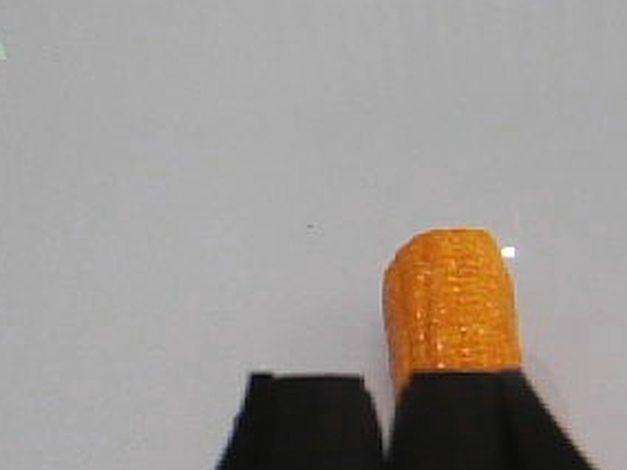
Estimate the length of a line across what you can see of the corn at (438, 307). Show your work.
Real size ≈ 4.2 cm
Edge pixels: (384, 315), (516, 297)
Apparent size = √((516 − 384)² + (315 − 297)²) = 133 px
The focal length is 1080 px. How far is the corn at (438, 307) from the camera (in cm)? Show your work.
Depth = focal length × real size / apparent size = 1080 × 4.2 / 133 = 34.1 cm
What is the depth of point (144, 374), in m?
0.390
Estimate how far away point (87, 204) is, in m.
0.497
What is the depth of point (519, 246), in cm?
43.0
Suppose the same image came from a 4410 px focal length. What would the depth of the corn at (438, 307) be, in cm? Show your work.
Depth = focal length × real size / apparent size = 4410 × 4.2 / 133 = 139.3 cm
